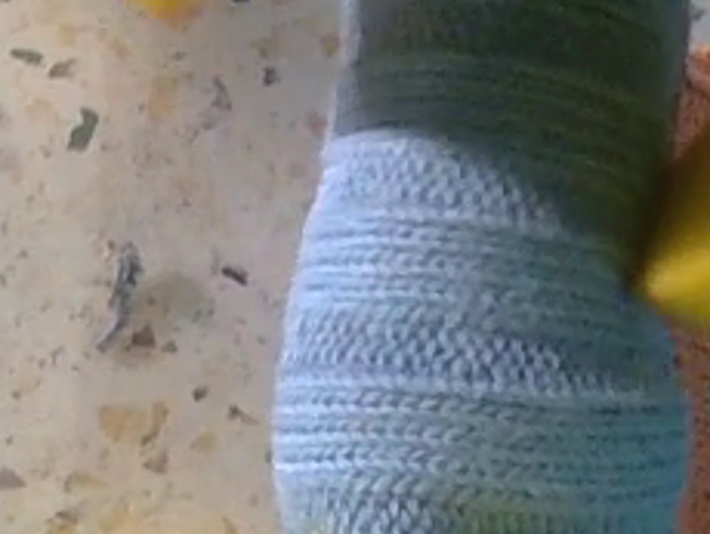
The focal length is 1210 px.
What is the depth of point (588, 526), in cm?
8.8
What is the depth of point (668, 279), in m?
0.092
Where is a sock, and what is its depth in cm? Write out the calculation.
Location: (476, 390)
Edges: (300, 252), (633, 256)
Size in the image = √((633 - 300)² + (256 - 252)²) = 333 px
Actual size ≈ 2.6 cm
Distance from the camera = focal length × actual size / size in the image = 1210 × 2.6 / 333 = 9.4 cm
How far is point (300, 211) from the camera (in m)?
0.116
